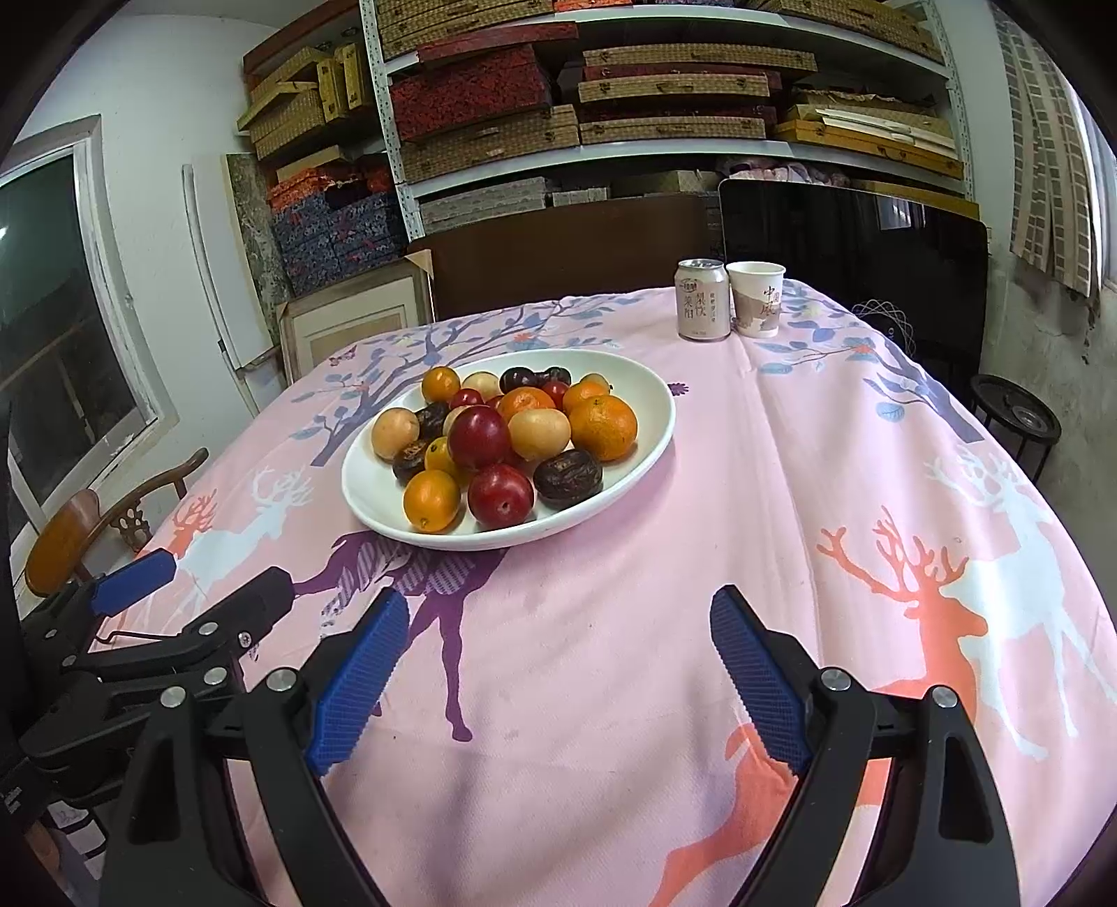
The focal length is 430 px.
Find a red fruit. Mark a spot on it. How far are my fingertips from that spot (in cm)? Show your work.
Where the fingertips would meet: pixel (564, 595), depth ~ 12.9 cm
Red fruit: pixel (502, 495), depth ~ 24.2 cm
Forward = object depth - fingertip depth = 24.2 - 12.9 = 11.3 cm
Right of the fingertips ~ -3.4 cm
Down from the fingertips ~ -2.6 cm
Total distance = sqrt(forward**2 + right**2 + down**2) = sqrt(11.3**2 + (-3.4)**2 + (-2.6)**2) = 12.1 cm
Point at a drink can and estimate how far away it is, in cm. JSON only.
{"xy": [699, 278], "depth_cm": 42.4}
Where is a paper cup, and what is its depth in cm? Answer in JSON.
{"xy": [758, 281], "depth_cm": 41.1}
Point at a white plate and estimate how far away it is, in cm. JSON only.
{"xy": [374, 495], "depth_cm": 30.1}
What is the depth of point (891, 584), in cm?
17.6
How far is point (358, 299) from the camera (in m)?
1.201
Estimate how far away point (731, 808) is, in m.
0.120
